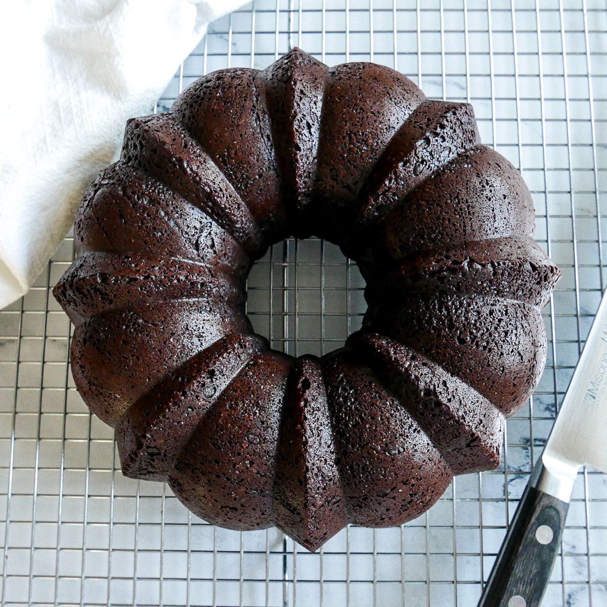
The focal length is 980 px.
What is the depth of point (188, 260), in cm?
49.1
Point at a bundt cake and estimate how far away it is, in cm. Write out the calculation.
Position in the image: (346, 394)
Opposite edges: (76, 329), (550, 263)
Size in the image = √((550 - 76)² + (329 - 263)²) = 479 px
Physical size ≈ 24.0 cm
Depth = focal length × physical size / size in the image = 980 × 24.0 / 479 = 49.1 cm
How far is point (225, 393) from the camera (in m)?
0.486
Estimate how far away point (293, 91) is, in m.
0.490
